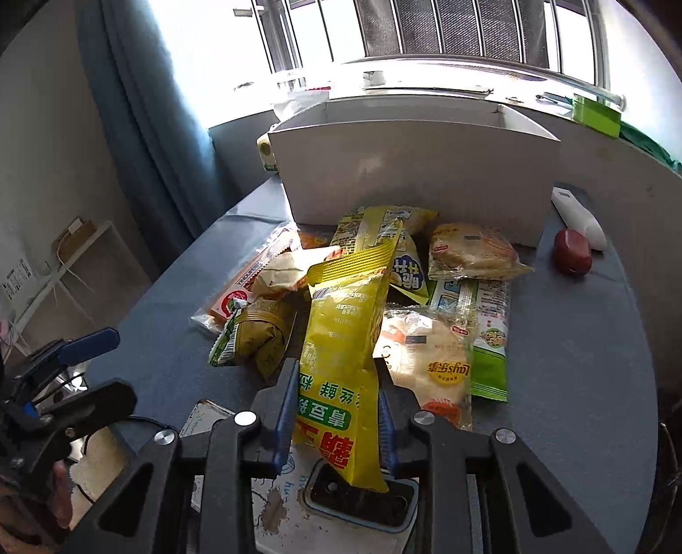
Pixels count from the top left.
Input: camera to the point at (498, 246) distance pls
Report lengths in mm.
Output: 192 mm
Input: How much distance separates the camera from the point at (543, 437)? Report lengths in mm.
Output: 113 mm
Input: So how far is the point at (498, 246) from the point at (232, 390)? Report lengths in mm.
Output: 232 mm
